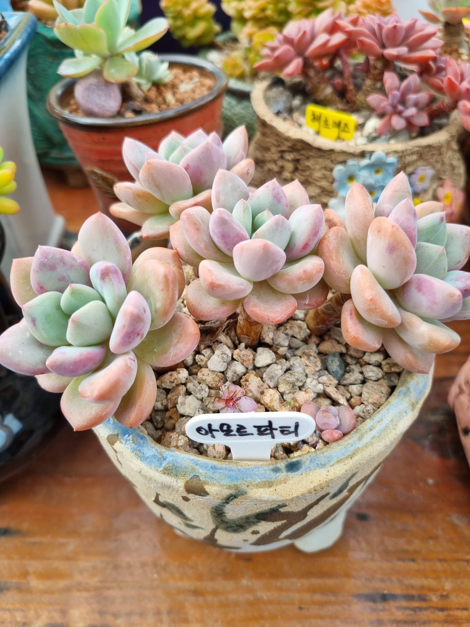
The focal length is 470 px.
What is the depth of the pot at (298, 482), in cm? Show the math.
Edge pixels: (100, 443), (431, 388)
Physical size ≈ 16.3 cm
Apparent size = √((431 - 100)² + (443 - 388)²) = 336 px
Depth = focal length · physical size / apparent size = 470 · 16.3 / 336 = 22.8 cm
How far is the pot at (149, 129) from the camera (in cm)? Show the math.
Edge pixels: (75, 155), (226, 77)
Physical size ≈ 14.3 cm
Apparent size = √((226 - 75)² + (155 - 77)²) = 170 px
Depth = focal length · physical size / apparent size = 470 · 14.3 / 170 = 39.5 cm
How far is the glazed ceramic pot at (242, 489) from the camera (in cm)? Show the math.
Edge pixels: (95, 434), (432, 380)
Physical size ≈ 16.6 cm
Apparent size = √((432 - 95)² + (434 - 380)²) = 341 px
Depth = focal length · physical size / apparent size = 470 · 16.6 / 341 = 22.9 cm
